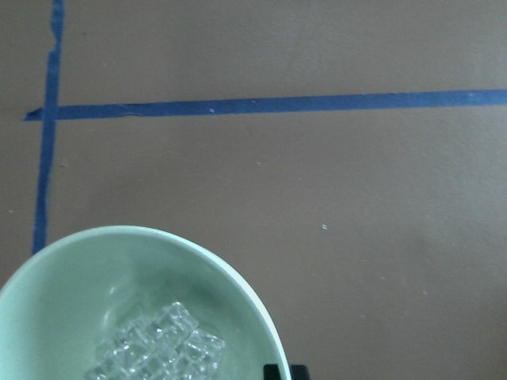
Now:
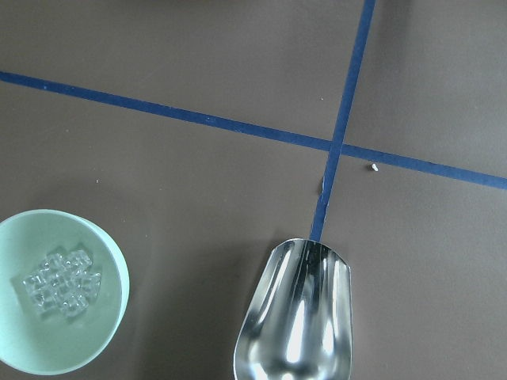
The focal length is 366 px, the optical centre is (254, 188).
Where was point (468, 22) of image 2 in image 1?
out of view
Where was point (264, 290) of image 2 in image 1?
out of view
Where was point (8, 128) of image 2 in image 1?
[169, 181]
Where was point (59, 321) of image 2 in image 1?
out of view
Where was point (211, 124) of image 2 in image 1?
[476, 102]
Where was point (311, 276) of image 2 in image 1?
out of view
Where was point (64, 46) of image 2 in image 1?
[226, 47]
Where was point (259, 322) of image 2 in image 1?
out of view
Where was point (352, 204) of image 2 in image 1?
out of view
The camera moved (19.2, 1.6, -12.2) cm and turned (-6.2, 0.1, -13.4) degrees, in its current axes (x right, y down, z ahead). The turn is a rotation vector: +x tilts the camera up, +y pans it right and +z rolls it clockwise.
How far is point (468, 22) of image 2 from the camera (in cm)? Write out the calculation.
Same point in image 1: out of view, so can't triangulate
Estimated depth ≈ 33.5 cm
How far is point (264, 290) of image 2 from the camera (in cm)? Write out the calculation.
Same point in image 1: out of view, so can't triangulate
Estimated depth ≈ 32.0 cm
